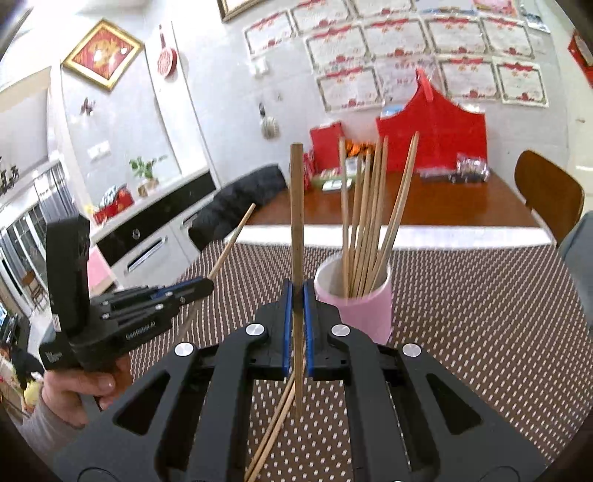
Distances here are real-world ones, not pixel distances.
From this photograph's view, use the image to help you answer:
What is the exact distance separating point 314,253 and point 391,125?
544 millimetres

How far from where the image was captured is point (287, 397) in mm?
217

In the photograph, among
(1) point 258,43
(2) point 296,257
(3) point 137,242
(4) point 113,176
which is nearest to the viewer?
(2) point 296,257

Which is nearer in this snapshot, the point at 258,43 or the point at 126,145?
the point at 258,43

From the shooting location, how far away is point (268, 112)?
41.65 inches

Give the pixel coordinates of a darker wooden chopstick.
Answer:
(297, 193)

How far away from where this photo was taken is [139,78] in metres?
1.08

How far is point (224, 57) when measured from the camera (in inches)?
37.62

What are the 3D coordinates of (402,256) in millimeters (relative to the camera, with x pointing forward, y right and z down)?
(377, 187, 49)

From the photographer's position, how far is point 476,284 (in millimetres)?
262

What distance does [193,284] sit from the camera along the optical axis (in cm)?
19.5

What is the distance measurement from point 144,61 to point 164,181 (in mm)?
1004

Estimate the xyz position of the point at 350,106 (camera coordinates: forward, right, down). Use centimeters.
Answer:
(88.0, 22.9, -53.3)

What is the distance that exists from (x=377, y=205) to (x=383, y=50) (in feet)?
2.86

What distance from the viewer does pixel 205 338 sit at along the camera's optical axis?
32.8 cm

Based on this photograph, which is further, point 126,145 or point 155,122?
point 155,122

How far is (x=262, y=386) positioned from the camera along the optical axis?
23.9 cm

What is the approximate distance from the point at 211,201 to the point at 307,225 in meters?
0.40
